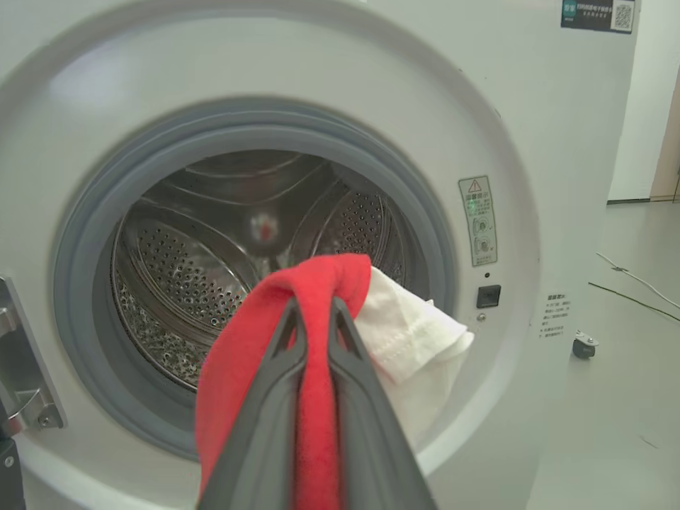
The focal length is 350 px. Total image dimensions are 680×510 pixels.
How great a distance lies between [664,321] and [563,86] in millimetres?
1365

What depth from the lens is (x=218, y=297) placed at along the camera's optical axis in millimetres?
622

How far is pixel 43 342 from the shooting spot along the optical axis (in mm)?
244

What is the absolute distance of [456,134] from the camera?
10.11 inches

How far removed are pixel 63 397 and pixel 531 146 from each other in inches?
16.01

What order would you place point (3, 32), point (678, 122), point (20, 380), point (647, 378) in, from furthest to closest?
point (678, 122), point (647, 378), point (20, 380), point (3, 32)

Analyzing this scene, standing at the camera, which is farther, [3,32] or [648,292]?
[648,292]

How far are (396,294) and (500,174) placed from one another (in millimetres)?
192

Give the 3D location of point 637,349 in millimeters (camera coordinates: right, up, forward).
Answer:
(864, -276, 1042)

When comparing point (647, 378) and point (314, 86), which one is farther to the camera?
point (647, 378)

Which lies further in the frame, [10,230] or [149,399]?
[149,399]

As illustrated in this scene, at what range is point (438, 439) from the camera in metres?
0.360

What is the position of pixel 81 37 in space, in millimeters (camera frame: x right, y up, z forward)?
(-143, 121, 179)

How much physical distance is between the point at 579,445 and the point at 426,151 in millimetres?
772

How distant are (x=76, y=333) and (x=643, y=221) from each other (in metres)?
3.197

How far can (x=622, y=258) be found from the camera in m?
1.780

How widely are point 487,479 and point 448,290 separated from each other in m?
0.226

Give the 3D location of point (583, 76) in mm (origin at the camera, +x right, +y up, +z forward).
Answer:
(173, 127, 249)

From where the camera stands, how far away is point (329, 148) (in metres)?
0.238

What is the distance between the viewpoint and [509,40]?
22.9 cm

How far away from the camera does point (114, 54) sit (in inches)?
7.38

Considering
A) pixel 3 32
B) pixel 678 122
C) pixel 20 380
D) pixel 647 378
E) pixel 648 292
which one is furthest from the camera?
pixel 678 122

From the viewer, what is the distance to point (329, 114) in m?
0.232
